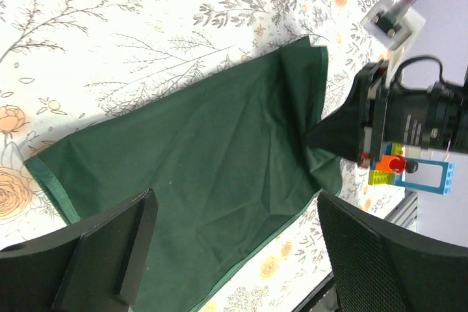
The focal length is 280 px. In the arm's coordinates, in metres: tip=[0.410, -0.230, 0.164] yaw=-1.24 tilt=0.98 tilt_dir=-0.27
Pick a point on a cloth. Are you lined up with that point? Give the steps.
Cloth: pixel (208, 146)
Where the gripper would land if lowered vertically: (134, 164)
Offset right in the image: about 0.083 m
Offset up in the image: about 0.013 m
Image right, in the arm's axes = (cos(yaw), sin(yaw)) = (cos(-1.24), sin(-1.24)) = (0.325, -0.946)
Image up, in the arm's axes = (-sin(yaw), cos(yaw)) = (0.946, 0.325)
Move = offset right * image right + offset up * image up = 0.083 * (0.325, -0.946) + 0.013 * (0.946, 0.325) = (0.039, -0.074) m
New position = tip + move = (0.410, -0.230) + (0.039, -0.074) = (0.449, -0.304) m
Distance to move = sqrt(0.039^2 + (-0.074)^2) = 0.084 m
Lined up (within 0.02 m)? 0.084 >= 0.02, so no
